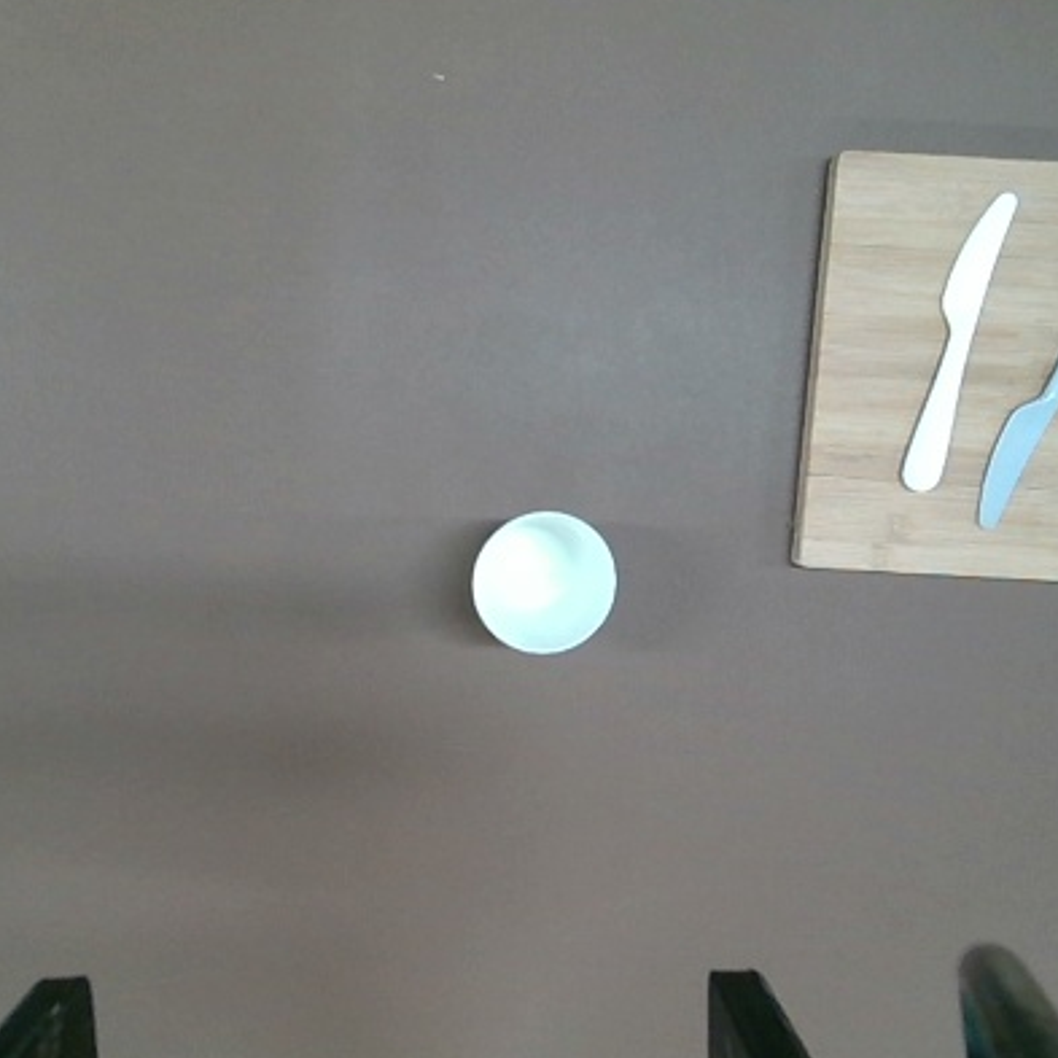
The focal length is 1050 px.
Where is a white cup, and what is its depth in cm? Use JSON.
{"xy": [545, 566], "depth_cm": 60.8}
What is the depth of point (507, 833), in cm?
66.5
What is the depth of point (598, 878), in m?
0.67
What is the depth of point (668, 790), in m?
0.66
